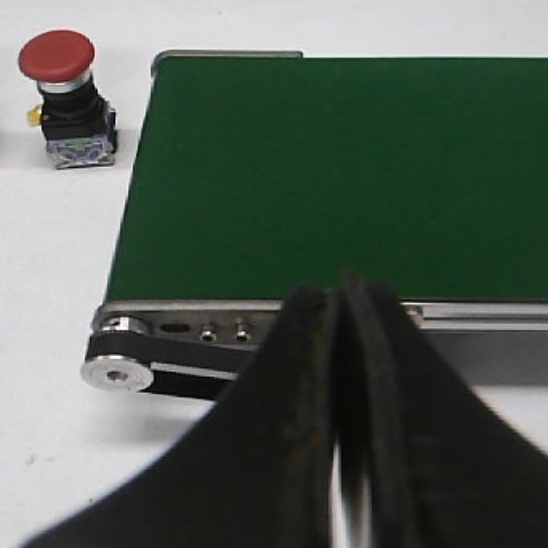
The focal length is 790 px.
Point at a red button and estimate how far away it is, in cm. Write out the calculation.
Position in the image: (61, 55)
Edge pixels: (20, 56), (93, 56)
Size in pixels = 93 - 20 = 73 px
Actual size ≈ 3.7 cm
Distance from the camera = focal length × actual size / size in pixels = 790 × 3.7 / 73 = 40.0 cm
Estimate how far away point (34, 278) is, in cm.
40.8
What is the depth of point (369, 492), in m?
0.085
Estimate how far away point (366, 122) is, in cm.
38.9
